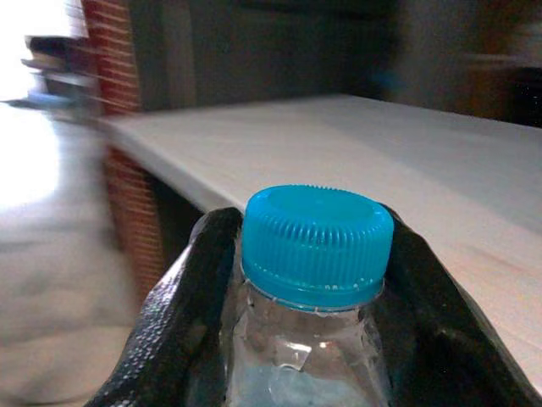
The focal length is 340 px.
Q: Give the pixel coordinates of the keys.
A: No keys in view, so I can't say.
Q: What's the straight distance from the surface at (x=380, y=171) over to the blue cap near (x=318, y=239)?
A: Around 16.8 inches.
